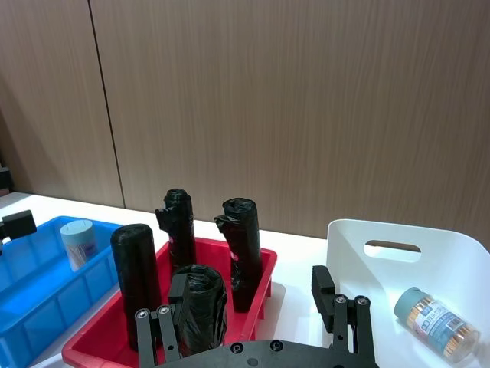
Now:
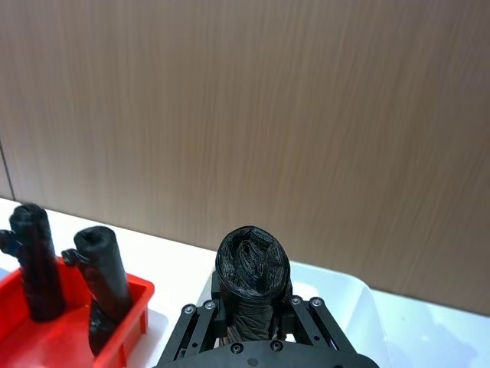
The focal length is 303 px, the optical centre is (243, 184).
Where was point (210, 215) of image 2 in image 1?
[301, 202]
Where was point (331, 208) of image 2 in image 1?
[417, 183]
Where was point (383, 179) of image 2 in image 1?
[467, 150]
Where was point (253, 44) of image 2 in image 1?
[337, 47]
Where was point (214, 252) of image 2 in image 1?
[308, 238]
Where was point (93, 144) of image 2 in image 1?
[195, 150]
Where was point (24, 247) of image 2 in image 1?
[176, 222]
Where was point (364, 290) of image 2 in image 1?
[470, 242]
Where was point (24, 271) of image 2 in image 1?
[174, 243]
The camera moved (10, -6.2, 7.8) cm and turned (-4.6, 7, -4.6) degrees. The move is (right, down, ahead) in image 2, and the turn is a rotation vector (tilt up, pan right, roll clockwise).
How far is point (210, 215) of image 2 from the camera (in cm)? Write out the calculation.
Match in image 1: (301, 202)
Lens distortion: small
Without the rotation = (301, 202) rotated by (4.6, -7, 4.6) degrees = (263, 181)
Parallax in x = 263 - 210 = 53 px
Pixels from centre = 263 - 243 = 20 px
Depth = (focal length × move right - pixels from centre × move ahead) / parallax = (303 × 10 - 20 × 7.8) / 53 = (3030 - 156) / 53 = 2874 / 53 = 54.2 cm
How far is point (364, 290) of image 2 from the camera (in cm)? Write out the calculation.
Match in image 1: (470, 242)
Lens distortion: small
Without the rotation = (470, 242) rotated by (4.6, -7, 4.6) degrees = (411, 229)
Parallax in y = 229 - 290 = -61 px
Pixels from centre = 229 - 184 = 45 px
Depth = (focal length × move down - pixels from centre × move ahead) / parallax = (303 × (-6.2) - 45 × 7.8) / (-61) = (-1878.6 - 351) / (-61) = -2229.6 / (-61) = 36.6 cm
